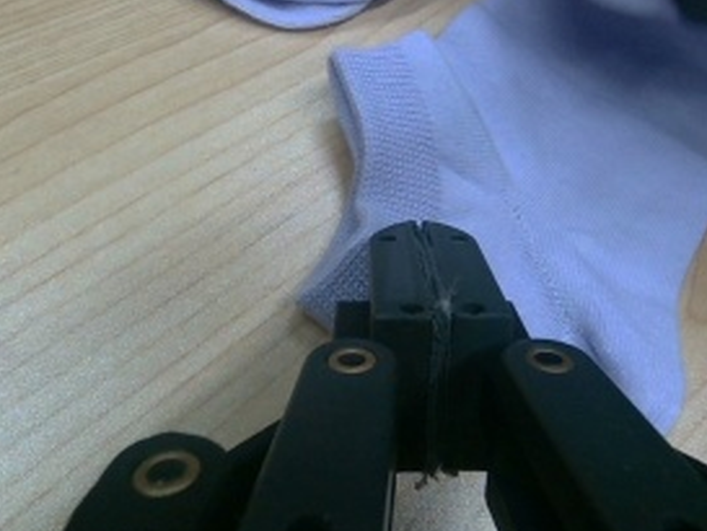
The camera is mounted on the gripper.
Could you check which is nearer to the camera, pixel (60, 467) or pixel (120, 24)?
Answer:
pixel (60, 467)
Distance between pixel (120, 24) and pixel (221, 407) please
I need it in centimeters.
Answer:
9.6
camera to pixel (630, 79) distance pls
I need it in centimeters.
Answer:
14.6
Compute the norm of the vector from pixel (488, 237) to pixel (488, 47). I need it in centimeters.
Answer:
6.0
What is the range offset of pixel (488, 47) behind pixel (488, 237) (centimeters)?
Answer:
3.3
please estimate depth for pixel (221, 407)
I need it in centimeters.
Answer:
10.0
